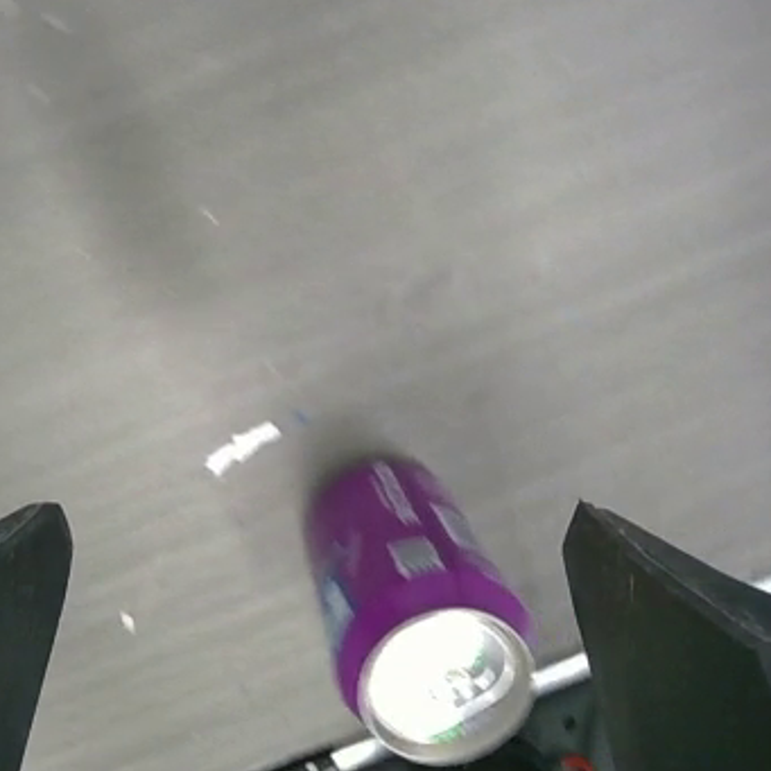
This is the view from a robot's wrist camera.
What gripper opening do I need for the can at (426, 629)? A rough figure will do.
2 in
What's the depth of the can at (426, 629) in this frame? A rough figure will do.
10 in
